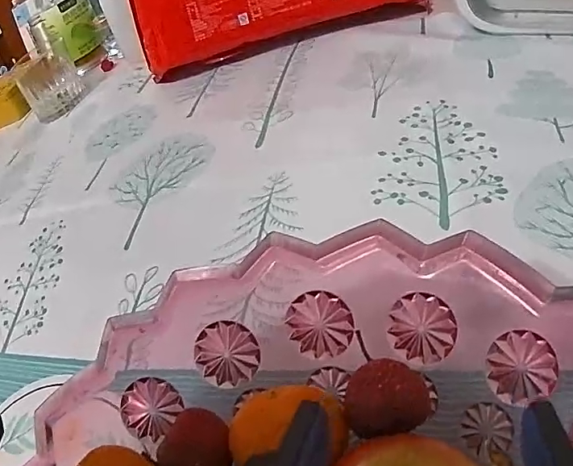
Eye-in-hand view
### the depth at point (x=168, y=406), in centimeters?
20.3 centimeters

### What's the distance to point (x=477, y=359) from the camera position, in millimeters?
173 millimeters

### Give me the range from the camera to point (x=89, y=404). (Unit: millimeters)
193 millimeters

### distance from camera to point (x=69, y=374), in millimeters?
291 millimeters

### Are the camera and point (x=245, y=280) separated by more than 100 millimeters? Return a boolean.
true

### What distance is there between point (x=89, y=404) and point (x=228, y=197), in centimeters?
18.9 centimeters

